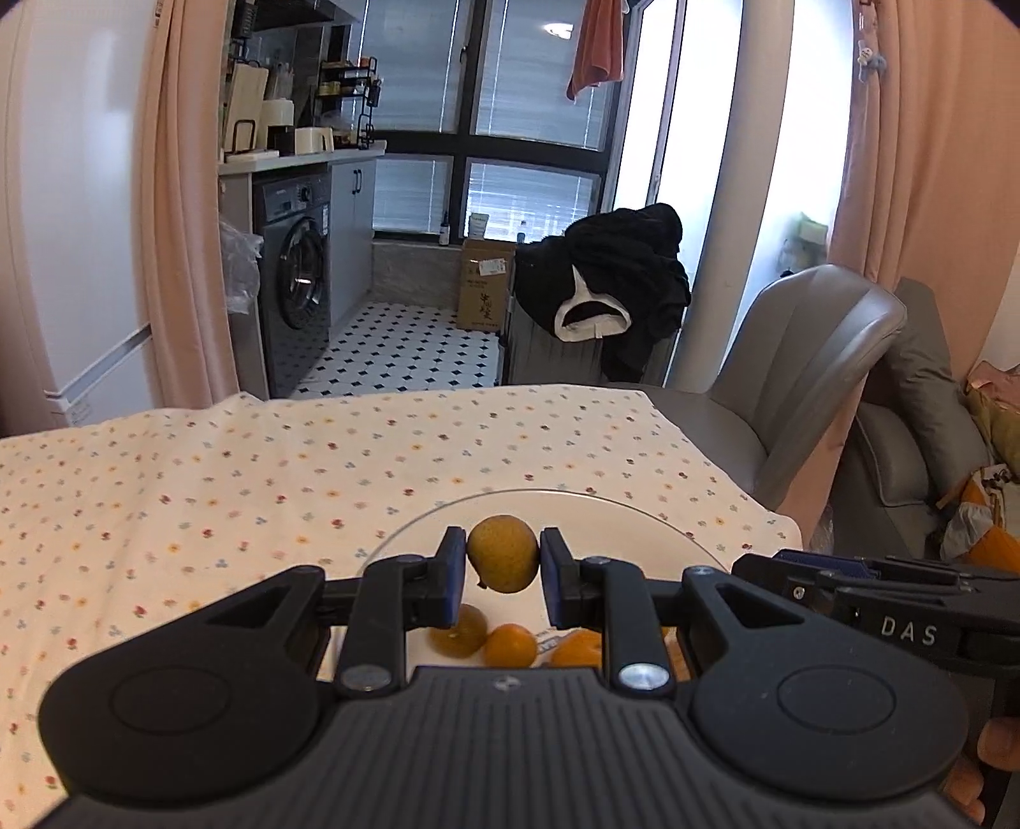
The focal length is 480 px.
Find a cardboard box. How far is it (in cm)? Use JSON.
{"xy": [484, 287], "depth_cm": 230.4}
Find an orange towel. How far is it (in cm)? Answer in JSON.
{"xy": [596, 45], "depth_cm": 139.5}
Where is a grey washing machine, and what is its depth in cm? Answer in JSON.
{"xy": [299, 280], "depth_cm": 159.8}
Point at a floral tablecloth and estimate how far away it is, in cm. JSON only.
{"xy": [268, 460], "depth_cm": 31.8}
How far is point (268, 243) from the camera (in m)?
1.307
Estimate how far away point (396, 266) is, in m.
2.535
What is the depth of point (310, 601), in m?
0.080
